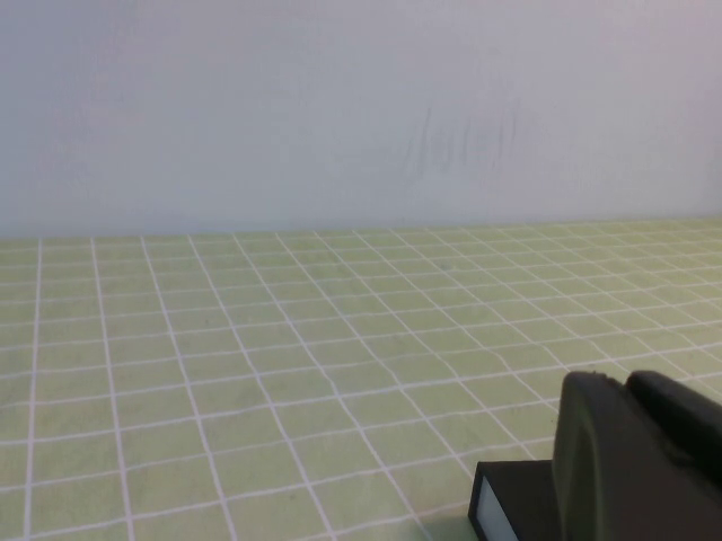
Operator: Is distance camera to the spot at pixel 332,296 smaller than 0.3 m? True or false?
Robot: false
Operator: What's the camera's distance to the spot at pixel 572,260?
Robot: approx. 0.909 m
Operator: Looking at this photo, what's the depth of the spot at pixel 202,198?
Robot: approx. 0.875 m
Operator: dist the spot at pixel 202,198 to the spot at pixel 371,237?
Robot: approx. 0.234 m
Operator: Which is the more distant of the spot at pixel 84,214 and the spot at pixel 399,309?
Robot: the spot at pixel 84,214
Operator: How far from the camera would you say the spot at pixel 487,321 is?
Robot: approx. 0.708 m
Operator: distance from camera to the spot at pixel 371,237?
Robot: approx. 0.947 m
